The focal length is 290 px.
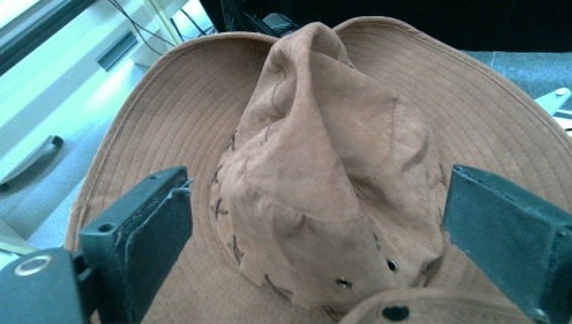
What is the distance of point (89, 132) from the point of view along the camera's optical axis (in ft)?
5.458

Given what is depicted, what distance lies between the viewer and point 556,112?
25.7 centimetres

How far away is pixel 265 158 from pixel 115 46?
147.9 cm

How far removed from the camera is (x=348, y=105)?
0.183 m

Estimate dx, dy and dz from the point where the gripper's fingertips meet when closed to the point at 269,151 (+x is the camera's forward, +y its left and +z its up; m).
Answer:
(0.026, 0.018, 0.012)

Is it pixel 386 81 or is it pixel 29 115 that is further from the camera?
pixel 29 115

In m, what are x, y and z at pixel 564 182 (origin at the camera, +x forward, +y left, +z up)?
(0.199, -0.191, -0.014)

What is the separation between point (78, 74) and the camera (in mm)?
1223

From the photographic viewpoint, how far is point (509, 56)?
122.9 cm

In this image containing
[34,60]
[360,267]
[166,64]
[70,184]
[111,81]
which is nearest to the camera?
[360,267]

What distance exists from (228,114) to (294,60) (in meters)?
0.142

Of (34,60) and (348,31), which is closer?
(348,31)

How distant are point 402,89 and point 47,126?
143.2 cm

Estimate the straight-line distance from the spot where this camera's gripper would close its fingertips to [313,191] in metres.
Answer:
0.016

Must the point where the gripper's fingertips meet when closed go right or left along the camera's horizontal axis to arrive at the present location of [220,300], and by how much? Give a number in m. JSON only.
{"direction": "left", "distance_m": 0.051}

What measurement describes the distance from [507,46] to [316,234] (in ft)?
4.493

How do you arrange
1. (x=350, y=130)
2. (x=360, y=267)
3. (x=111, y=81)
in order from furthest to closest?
1. (x=111, y=81)
2. (x=350, y=130)
3. (x=360, y=267)

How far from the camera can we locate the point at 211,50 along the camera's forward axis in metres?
0.256

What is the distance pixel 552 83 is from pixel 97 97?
7.654ft

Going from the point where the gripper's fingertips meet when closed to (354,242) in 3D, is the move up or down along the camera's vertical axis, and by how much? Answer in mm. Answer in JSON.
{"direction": "down", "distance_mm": 27}

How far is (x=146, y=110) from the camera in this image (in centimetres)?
25.0

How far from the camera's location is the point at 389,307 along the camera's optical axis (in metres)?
0.136

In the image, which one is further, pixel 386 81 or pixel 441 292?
pixel 386 81

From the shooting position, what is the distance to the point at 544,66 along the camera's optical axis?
1166 millimetres

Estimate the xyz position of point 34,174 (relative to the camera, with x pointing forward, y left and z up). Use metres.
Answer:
(1.582, 1.372, -0.068)

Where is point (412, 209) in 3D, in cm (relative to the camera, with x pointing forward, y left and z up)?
(17.5, -7.5, -2.8)

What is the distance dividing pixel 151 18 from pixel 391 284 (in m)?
1.610
